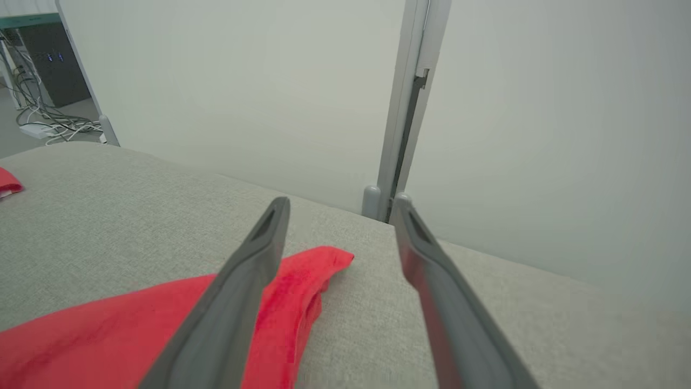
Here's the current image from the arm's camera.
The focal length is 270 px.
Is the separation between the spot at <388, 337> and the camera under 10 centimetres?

no

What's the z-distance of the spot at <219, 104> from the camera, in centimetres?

Roughly 65.4 centimetres.

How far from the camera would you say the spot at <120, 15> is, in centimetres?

Somewhere near 62.9 centimetres.

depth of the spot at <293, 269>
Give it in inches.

About 9.0 inches from the camera.

